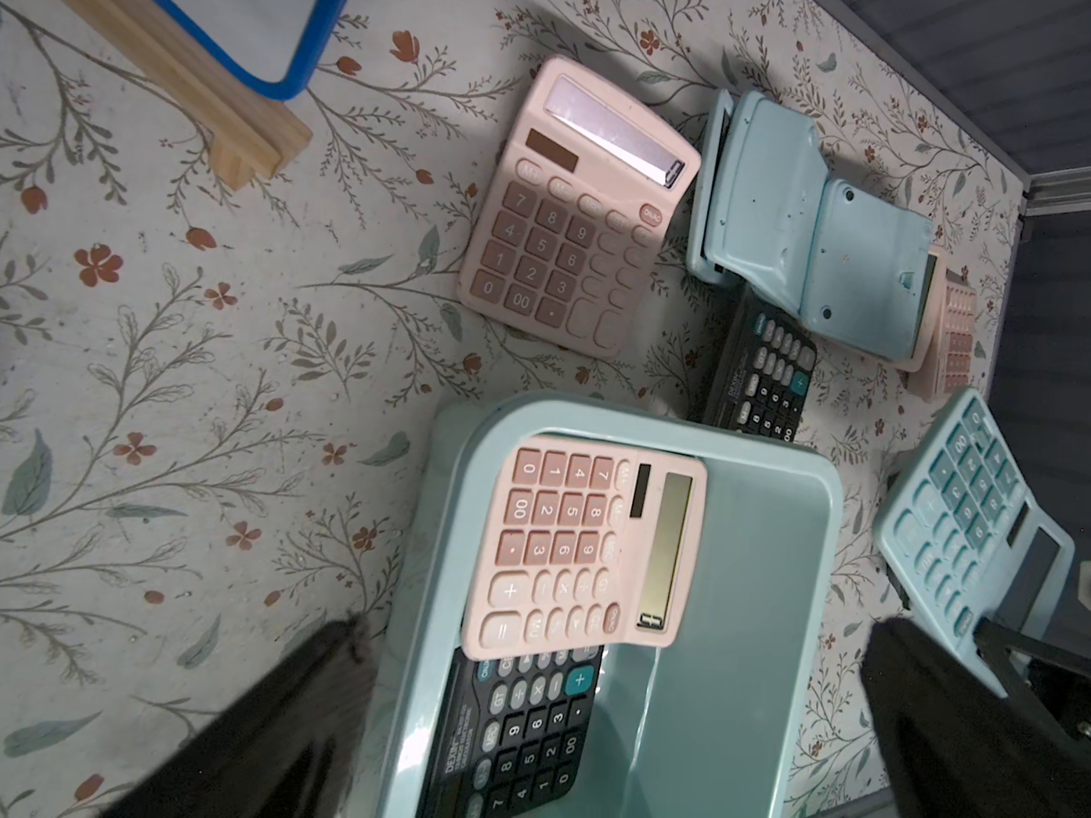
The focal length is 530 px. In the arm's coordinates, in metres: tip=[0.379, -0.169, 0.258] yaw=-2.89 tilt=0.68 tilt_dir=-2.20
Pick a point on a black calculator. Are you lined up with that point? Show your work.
Black calculator: at (514, 715)
Spot straight below the gripper: (455, 492)
Error right in the image ≈ 0.067 m
Error up in the image ≈ -0.175 m
Image right, in the arm's axes = (cos(yaw), sin(yaw)) = (cos(-2.89), sin(-2.89)) = (-0.969, -0.249)
Image up, in the arm's axes = (-sin(yaw), cos(yaw)) = (0.249, -0.969)
Move = error right * image right + error up * image up = 0.067 * (-0.969, -0.249) + (-0.175) * (0.249, -0.969) = (-0.108, 0.153) m
Target = tip + move = (0.379, -0.169) + (-0.108, 0.153) = (0.271, -0.016) m
Length of the move = sqrt((-0.108)^2 + 0.153^2) = 0.187 m
Lined up (within 0.02 m)? 0.187 >= 0.02, so no
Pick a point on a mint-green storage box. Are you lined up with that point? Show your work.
Mint-green storage box: at (702, 702)
Spot straight below the gripper: (455, 492)
Error right in the image ≈ 0.166 m
Error up in the image ≈ -0.169 m
Image right, in the arm's axes = (cos(yaw), sin(yaw)) = (cos(-2.89), sin(-2.89)) = (-0.969, -0.249)
Image up, in the arm's axes = (-sin(yaw), cos(yaw)) = (0.249, -0.969)
Move = error right * image right + error up * image up = 0.166 * (-0.969, -0.249) + (-0.169) * (0.249, -0.969) = (-0.203, 0.122) m
Target = tip + move = (0.379, -0.169) + (-0.203, 0.122) = (0.176, -0.047) m
Length of the move = sqrt((-0.203)^2 + 0.122^2) = 0.237 m
Lined up (within 0.02 m)? 0.237 >= 0.02, so no
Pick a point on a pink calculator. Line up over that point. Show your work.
Pink calculator: at (597, 167)
Spot straight below the gripper: (455, 492)
Error right in the image ≈ 0.121 m
Error up in the image ≈ 0.142 m
Image right, in the arm's axes = (cos(yaw), sin(yaw)) = (cos(-2.89), sin(-2.89)) = (-0.969, -0.249)
Image up, in the arm's axes = (-sin(yaw), cos(yaw)) = (0.249, -0.969)
Move = error right * image right + error up * image up = 0.121 * (-0.969, -0.249) + 0.142 * (0.249, -0.969) = (-0.082, -0.168) m
Target = tip + move = (0.379, -0.169) + (-0.082, -0.168) = (0.297, -0.337) m
Length of the move = sqrt((-0.082)^2 + (-0.168)^2) = 0.187 m
Lined up already (within 0.02 m)? 0.187 >= 0.02, so no
